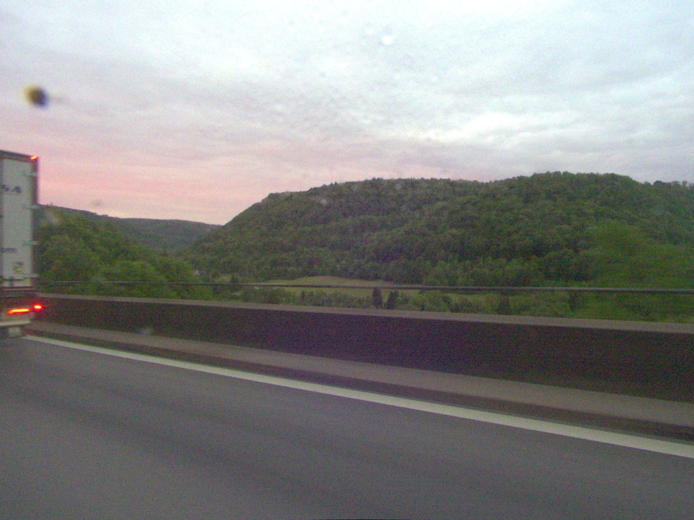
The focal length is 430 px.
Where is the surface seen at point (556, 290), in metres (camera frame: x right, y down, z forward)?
(2.50, 0.36, 5.01)

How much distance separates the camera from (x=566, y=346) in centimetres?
479

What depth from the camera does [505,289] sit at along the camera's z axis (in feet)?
17.5

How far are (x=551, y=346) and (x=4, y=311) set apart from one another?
9794mm

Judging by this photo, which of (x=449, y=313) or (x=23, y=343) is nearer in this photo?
(x=449, y=313)

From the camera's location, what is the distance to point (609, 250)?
103 ft

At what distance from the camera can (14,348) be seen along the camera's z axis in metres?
8.75

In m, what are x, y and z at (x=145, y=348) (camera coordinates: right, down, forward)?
(-3.86, 1.63, 8.25)

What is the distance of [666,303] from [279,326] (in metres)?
29.0

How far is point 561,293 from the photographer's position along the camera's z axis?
498 cm

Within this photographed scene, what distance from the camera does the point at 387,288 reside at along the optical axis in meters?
6.25

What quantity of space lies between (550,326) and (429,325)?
1491 mm

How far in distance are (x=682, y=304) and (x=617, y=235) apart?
6037 millimetres

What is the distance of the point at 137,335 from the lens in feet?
30.8

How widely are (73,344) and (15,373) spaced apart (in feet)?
9.43

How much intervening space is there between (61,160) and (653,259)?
32909 millimetres

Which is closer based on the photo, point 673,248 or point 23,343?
point 23,343

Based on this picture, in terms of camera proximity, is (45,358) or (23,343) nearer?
(45,358)

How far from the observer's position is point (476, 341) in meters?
5.36

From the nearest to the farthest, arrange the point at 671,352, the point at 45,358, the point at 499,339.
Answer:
the point at 671,352
the point at 499,339
the point at 45,358

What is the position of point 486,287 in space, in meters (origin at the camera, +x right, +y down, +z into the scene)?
(1.84, 0.36, 5.54)

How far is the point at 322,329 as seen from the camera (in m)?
6.73

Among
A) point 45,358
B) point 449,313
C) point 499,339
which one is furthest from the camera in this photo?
point 45,358
